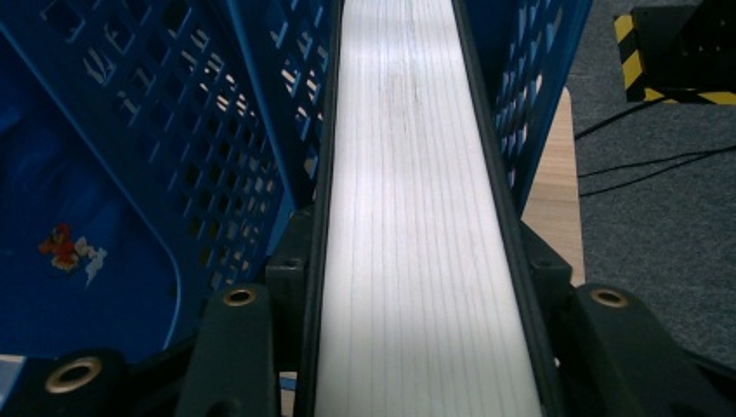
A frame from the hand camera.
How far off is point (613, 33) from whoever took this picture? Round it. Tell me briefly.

114 cm or so.

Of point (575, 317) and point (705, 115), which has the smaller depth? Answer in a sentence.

That's point (575, 317).

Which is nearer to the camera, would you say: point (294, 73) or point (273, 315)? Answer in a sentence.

That would be point (273, 315).

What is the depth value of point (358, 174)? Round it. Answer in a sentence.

I'd say 8 cm.

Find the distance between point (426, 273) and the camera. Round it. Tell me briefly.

7 cm, roughly.

